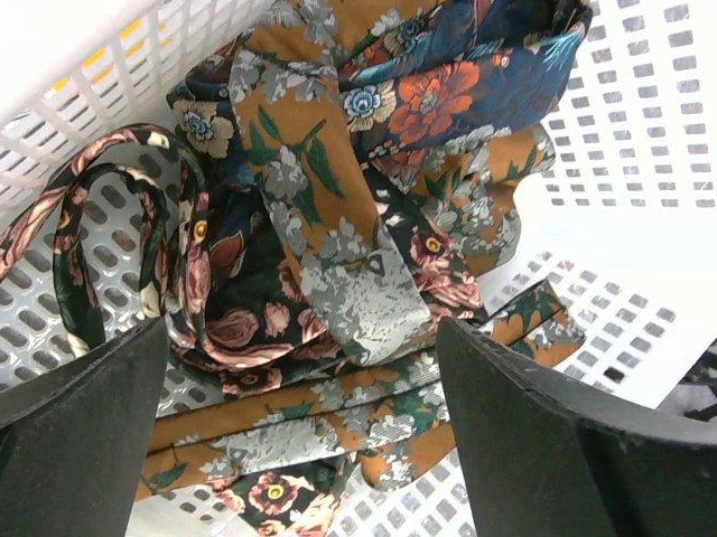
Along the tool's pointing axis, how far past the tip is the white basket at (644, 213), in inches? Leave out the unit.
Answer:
3.9
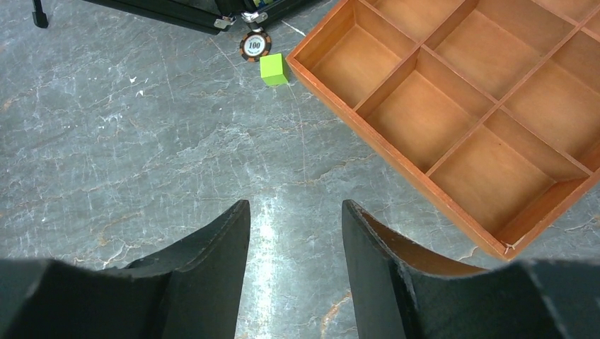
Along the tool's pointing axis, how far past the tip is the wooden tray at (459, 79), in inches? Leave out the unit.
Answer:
5.7
